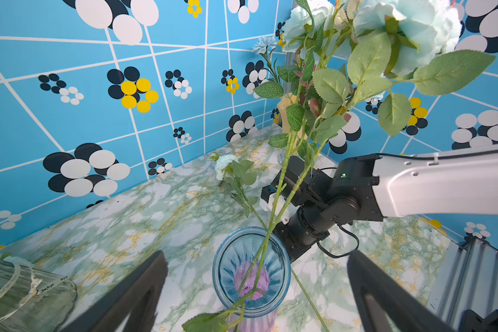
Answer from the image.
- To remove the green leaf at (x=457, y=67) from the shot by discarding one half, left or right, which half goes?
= right
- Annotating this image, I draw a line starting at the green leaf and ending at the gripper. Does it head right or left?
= left
